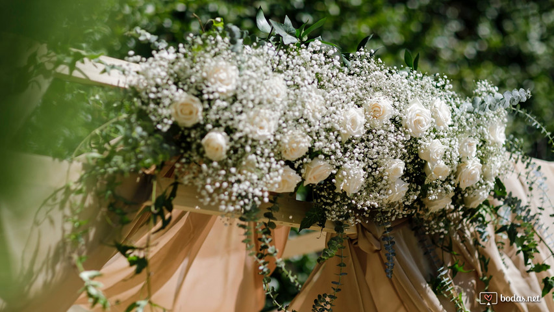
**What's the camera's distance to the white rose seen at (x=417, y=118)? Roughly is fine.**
113 cm

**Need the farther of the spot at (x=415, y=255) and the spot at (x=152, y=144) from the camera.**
the spot at (x=415, y=255)

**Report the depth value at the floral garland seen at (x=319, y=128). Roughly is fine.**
107 cm

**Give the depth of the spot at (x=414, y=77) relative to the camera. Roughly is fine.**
123 cm

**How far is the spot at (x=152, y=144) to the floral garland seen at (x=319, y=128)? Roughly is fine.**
27 cm

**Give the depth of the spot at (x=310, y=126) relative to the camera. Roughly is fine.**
107 cm

